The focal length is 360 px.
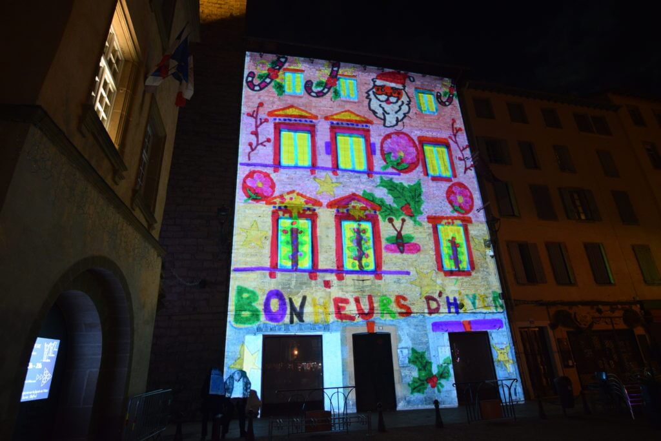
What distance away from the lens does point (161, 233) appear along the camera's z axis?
1201 centimetres

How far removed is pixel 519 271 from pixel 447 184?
4.56 meters

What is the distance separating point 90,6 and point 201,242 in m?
8.28

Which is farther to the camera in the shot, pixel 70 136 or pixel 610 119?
pixel 610 119

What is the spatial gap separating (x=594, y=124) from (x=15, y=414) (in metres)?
25.3

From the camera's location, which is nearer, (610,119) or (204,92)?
(204,92)

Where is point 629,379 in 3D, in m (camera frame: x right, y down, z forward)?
(10.93, 5.81, 13.27)

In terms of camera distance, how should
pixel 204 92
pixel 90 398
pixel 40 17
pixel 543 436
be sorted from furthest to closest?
pixel 204 92
pixel 543 436
pixel 90 398
pixel 40 17

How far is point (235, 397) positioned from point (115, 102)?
28.0 feet

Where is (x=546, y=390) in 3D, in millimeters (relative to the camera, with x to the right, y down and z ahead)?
(8041, 6346, 13500)

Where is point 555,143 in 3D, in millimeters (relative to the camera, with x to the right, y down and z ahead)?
(11442, -3907, 18438)

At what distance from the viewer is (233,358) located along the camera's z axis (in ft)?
36.4

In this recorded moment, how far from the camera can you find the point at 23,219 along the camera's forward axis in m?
3.58

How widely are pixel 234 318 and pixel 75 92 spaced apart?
849 cm

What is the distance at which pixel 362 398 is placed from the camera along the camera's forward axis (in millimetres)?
11648

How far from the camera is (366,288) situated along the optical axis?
1281cm

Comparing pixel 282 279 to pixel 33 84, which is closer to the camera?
pixel 33 84

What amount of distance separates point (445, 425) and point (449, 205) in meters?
8.46

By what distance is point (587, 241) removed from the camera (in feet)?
53.6

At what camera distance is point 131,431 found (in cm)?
600

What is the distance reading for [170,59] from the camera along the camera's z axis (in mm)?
7137

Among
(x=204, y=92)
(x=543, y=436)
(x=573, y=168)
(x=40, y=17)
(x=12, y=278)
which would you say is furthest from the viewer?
(x=573, y=168)

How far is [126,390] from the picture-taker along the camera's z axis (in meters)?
6.13
